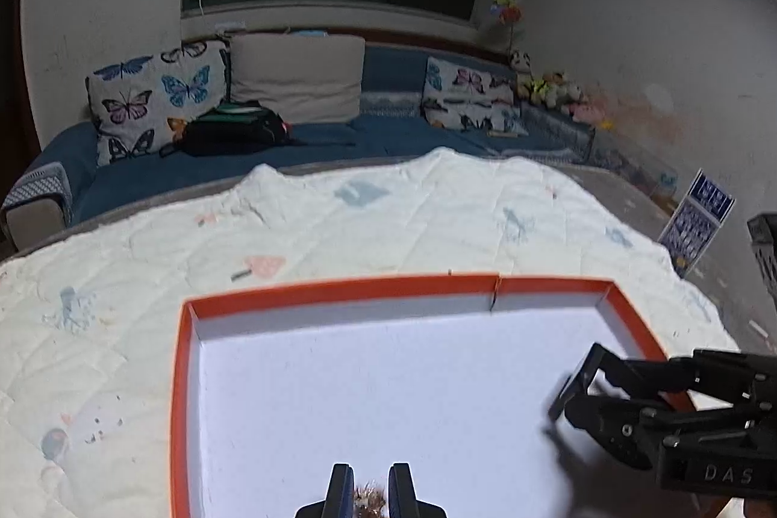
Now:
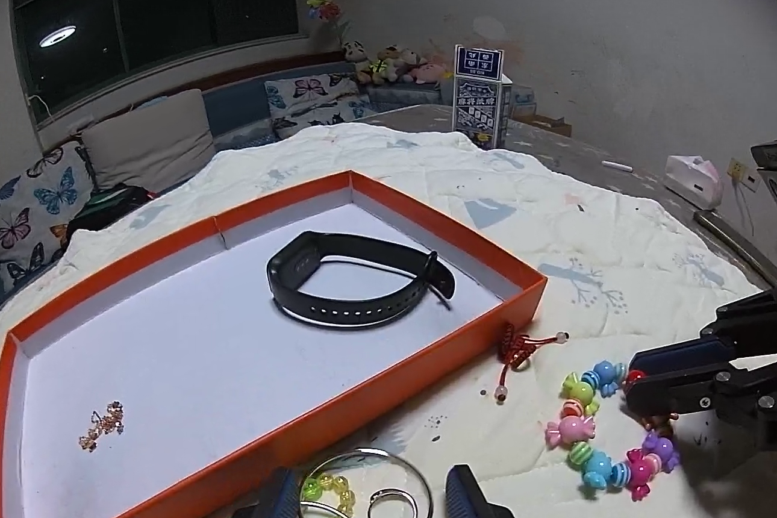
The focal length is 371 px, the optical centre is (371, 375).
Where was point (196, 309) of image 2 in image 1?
[474, 395]
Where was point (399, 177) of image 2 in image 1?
[629, 292]
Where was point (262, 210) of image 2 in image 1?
[537, 288]
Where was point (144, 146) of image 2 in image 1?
[291, 74]
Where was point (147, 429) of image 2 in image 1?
out of view
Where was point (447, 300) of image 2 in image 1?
hidden
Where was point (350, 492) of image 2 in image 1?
out of view
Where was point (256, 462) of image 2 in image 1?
out of view
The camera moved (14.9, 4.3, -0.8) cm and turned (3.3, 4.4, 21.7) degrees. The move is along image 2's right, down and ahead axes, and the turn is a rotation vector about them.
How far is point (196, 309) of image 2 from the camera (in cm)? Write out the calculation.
In image 1: (474, 395)
Lens distortion: too large to triangulate
Depth by eye ≈ 20.5 cm
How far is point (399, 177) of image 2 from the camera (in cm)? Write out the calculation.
In image 1: (629, 292)
Lens distortion: too large to triangulate
Depth by eye ≈ 30.9 cm
